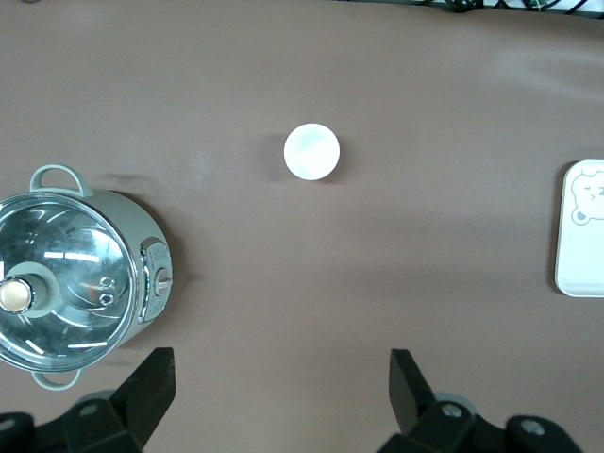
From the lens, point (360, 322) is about 61 cm away.
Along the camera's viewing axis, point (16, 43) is 58 cm out.
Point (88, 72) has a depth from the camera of 58 cm.
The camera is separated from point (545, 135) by 58 cm.
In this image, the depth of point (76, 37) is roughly 57 cm.
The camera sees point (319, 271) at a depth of 61 cm.
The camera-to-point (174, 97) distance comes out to 58 cm.
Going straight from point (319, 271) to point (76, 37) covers 54 cm.
